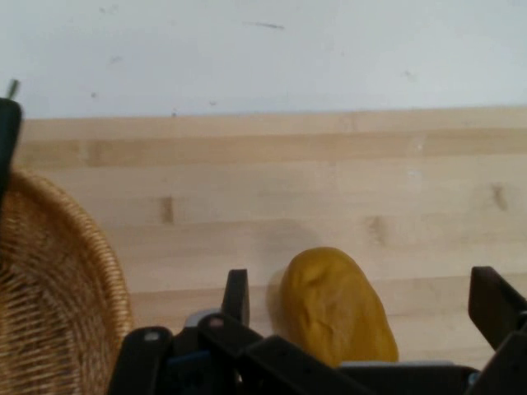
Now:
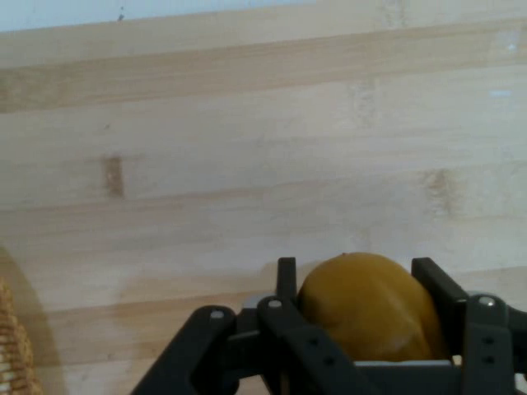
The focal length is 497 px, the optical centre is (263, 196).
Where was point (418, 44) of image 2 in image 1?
[363, 141]
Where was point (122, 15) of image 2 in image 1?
[174, 113]
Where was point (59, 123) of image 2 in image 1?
[134, 175]
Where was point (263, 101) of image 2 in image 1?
[266, 169]
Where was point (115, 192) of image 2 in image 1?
[167, 219]
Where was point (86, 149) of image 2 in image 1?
[150, 192]
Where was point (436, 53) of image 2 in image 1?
[373, 147]
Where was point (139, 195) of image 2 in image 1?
[184, 222]
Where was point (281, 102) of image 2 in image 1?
[277, 170]
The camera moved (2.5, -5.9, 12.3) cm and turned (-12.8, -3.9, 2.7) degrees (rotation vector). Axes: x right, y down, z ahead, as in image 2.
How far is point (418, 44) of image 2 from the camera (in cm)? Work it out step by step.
Match in image 1: (363, 141)
Lens distortion: small
With the camera's turn undone = (363, 141) rotated by (12.8, 3.9, -2.7) degrees = (400, 16)
Shift in y = 16 - 44 = -28 px
Pixels from centre = 16 - 196 = -180 px
Depth = (focal length · move down - pixels from centre · move ahead) / shift = (497 · (-5.9) - (-180) · 12.3) / (-28) = (-2932.3 - (-2214)) / (-28) = -718.3 / (-28) = 25.7 cm
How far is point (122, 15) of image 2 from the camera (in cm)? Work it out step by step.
Match in image 1: (174, 113)
Lens distortion: small
With the camera's turn undone = (174, 113) rotated by (12.8, 3.9, -2.7) degrees = (197, -2)
Shift in x = 197 - 122 = 75 px
Pixels from centre = 197 - 263 = -66 px
Depth = (focal length · move right - pixels from centre · move ahead) / shift = (497 · 2.5 - (-66) · 12.3) / 75 = (1242.5 - (-811.8)) / 75 = 2054.3 / 75 = 27.4 cm
